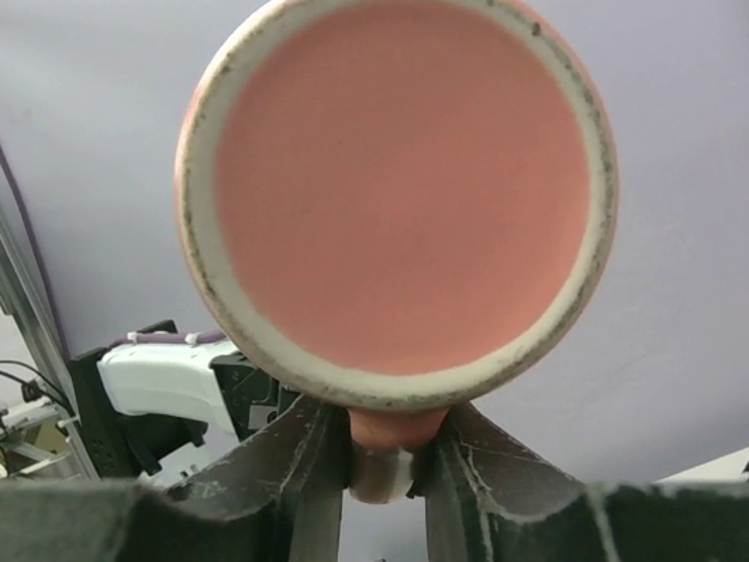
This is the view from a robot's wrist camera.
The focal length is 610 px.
The distance separating the salmon-pink ceramic mug from the fingertips is 7.6cm.
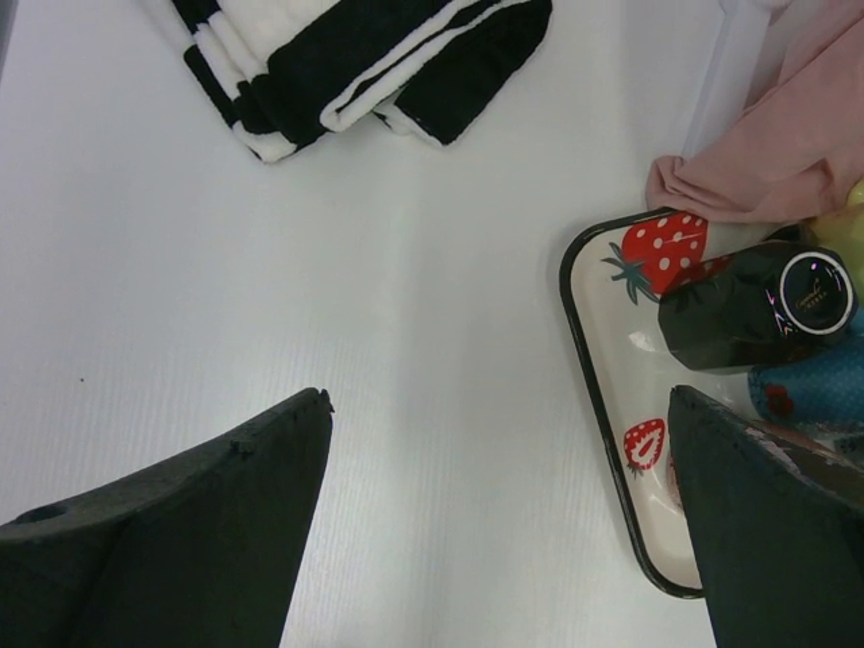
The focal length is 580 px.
The distance separating the tray seen at (632, 371) from the fingertips is 28.2cm.
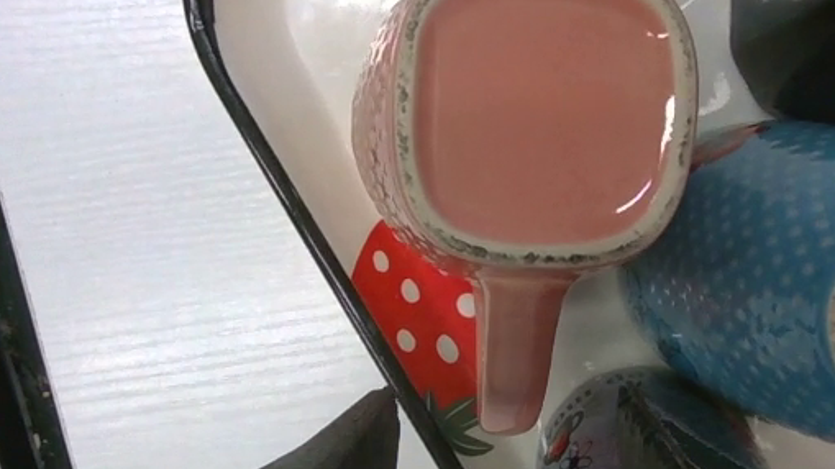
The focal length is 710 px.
The distance separating the blue mug seen at (576, 464) from the fingertips is 6.1cm.
